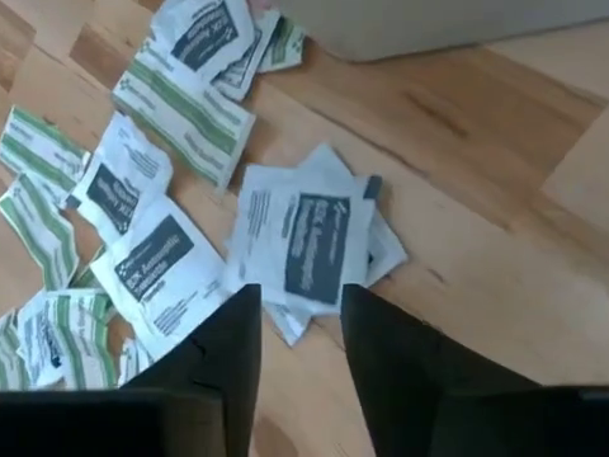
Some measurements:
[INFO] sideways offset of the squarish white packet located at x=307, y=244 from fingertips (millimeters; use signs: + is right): +4
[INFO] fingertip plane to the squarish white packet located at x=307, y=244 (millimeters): 42
